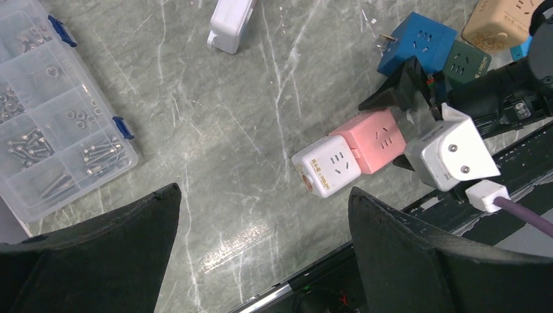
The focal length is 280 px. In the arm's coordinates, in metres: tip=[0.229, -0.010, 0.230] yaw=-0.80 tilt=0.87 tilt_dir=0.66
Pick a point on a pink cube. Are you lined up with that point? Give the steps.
Pink cube: pixel (371, 133)
Where the gripper would land if lowered straight down: (249, 166)
Error right in the picture ≈ 0.137 m
Error up in the picture ≈ 0.042 m
Picture right, in the arm's axes = (cos(yaw), sin(yaw)) = (cos(-0.80), sin(-0.80)) = (0.697, -0.717)
Picture up, in the arm's axes = (-sin(yaw), cos(yaw)) = (0.717, 0.697)
Move = error right × picture right + error up × picture up = 0.137 × (0.697, -0.717) + 0.042 × (0.717, 0.697) = (0.126, -0.069) m
Goal = tip + move = (0.229, -0.010) + (0.126, -0.069) = (0.355, -0.079) m
Length of the move = √(0.126² + (-0.069)²) = 0.144 m
Lined up (within 0.02 m)? 0.144 ≥ 0.02, so no
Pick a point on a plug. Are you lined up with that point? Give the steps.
Plug: pixel (421, 38)
Where the gripper would land if lowered straight down: (249, 166)
Error right in the picture ≈ 0.196 m
Error up in the picture ≈ 0.154 m
Picture right, in the arm's axes = (cos(yaw), sin(yaw)) = (cos(-0.80), sin(-0.80)) = (0.697, -0.717)
Picture up, in the arm's axes = (-sin(yaw), cos(yaw)) = (0.717, 0.697)
Move = error right × picture right + error up × picture up = 0.196 × (0.697, -0.717) + 0.154 × (0.717, 0.697) = (0.247, -0.033) m
Goal = tip + move = (0.229, -0.010) + (0.247, -0.033) = (0.476, -0.043) m
Length of the move = √(0.247² + (-0.033)²) = 0.249 m
Lined up (within 0.02 m)? 0.249 ≥ 0.02, so no
